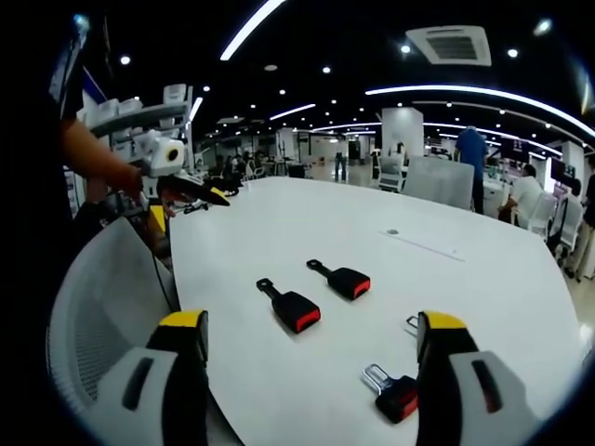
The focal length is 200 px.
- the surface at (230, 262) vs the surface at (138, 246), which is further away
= surface at (230, 262)
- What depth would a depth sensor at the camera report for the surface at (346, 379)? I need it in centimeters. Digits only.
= 18.4
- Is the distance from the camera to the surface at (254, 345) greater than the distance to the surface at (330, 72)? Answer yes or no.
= No.
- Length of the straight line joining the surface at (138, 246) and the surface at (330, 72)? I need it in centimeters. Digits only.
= 441.8
